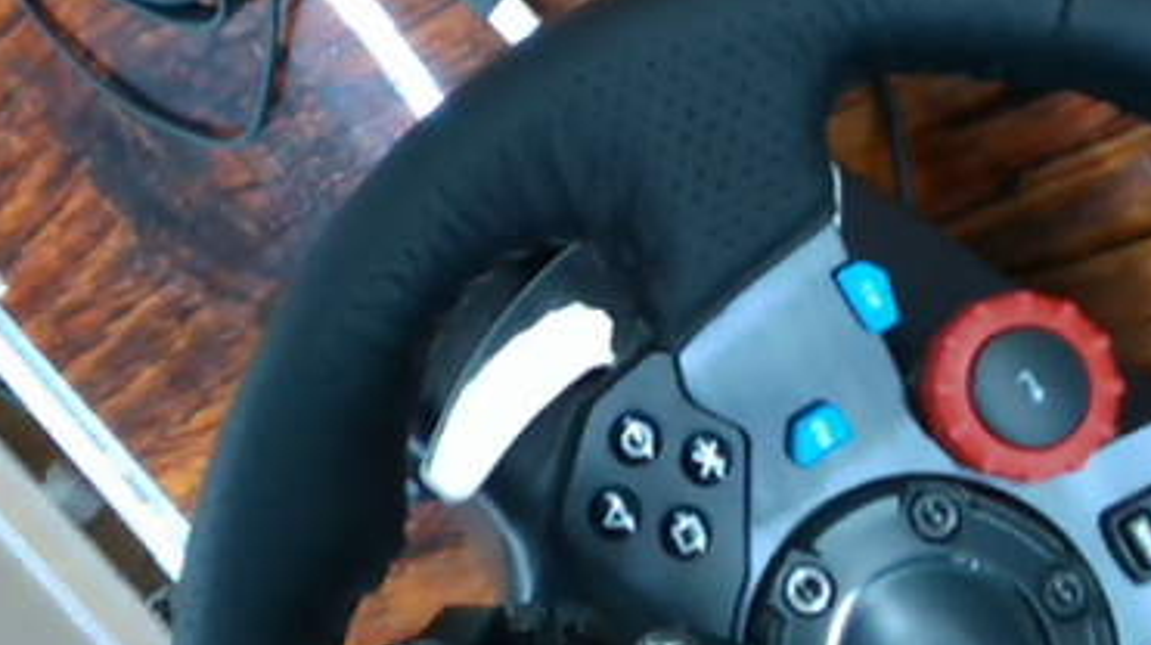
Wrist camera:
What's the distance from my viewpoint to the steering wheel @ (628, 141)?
253mm
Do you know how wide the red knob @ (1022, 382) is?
36mm
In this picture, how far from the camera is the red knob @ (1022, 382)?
256mm
